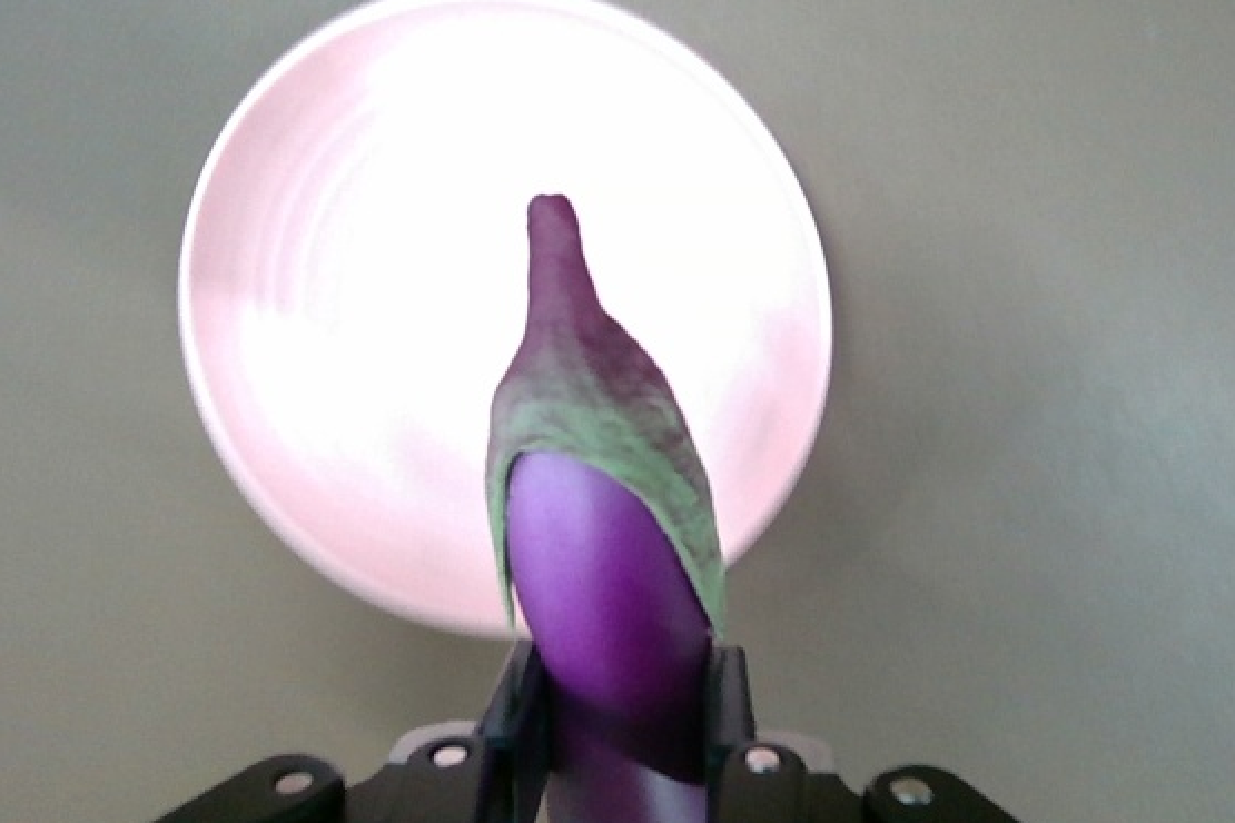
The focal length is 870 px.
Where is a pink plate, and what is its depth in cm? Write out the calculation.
Pixel: (354, 234)
Endpoints: (197, 396), (804, 198)
Size in the image = √((804 − 197)² + (396 − 198)²) = 638 px
Physical size ≈ 19.5 cm
Distance from the camera = focal length × physical size ÷ size in the image = 870 × 19.5 ÷ 638 = 26.6 cm
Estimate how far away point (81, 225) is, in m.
0.28
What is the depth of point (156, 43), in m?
0.27
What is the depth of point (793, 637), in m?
0.31
